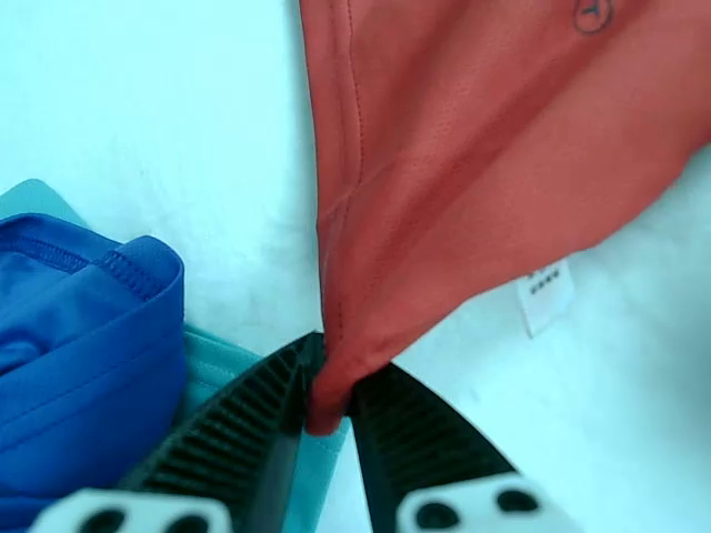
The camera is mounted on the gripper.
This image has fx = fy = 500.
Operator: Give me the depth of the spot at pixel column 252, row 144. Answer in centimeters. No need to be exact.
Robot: About 19 centimeters.
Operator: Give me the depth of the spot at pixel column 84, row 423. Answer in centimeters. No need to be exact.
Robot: About 15 centimeters.
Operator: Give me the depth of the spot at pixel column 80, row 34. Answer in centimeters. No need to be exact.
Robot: About 21 centimeters.
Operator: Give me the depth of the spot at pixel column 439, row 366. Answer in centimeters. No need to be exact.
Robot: About 17 centimeters.
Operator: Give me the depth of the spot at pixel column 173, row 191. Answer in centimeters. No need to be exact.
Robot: About 19 centimeters.
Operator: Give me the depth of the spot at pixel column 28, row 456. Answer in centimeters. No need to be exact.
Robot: About 14 centimeters.
